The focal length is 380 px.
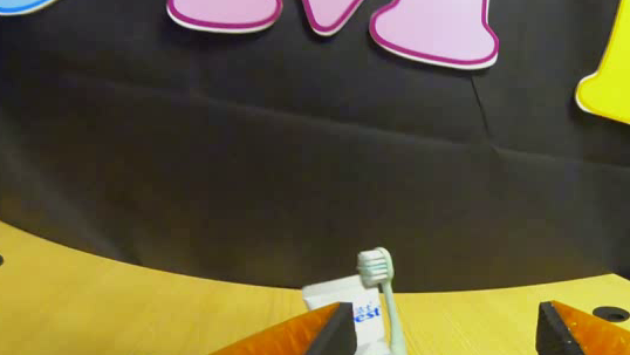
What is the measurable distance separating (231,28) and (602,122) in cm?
47.6

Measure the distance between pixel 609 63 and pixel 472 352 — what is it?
44.7cm

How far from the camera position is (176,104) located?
1.243 ft

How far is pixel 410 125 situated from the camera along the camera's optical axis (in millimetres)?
391

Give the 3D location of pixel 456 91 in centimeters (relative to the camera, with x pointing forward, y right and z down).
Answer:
(37.8, 15.1, -10.7)

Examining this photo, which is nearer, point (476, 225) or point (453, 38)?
point (453, 38)

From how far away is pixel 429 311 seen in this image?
0.430 meters

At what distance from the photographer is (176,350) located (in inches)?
11.60

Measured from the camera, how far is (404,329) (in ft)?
1.260

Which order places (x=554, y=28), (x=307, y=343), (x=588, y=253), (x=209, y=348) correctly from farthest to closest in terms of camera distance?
1. (x=588, y=253)
2. (x=554, y=28)
3. (x=209, y=348)
4. (x=307, y=343)

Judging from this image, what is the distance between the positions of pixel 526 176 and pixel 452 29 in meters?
0.222

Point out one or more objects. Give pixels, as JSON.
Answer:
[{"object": "pale green toothbrush", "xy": [385, 299]}]

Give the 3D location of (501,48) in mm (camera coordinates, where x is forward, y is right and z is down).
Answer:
(362, 204, -167)

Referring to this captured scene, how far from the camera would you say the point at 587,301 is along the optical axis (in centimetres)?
40.0

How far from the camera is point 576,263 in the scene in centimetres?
44.7

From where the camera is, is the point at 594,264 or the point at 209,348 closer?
the point at 209,348

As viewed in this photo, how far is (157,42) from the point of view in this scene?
35.5cm

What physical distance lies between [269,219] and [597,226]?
1.482 feet
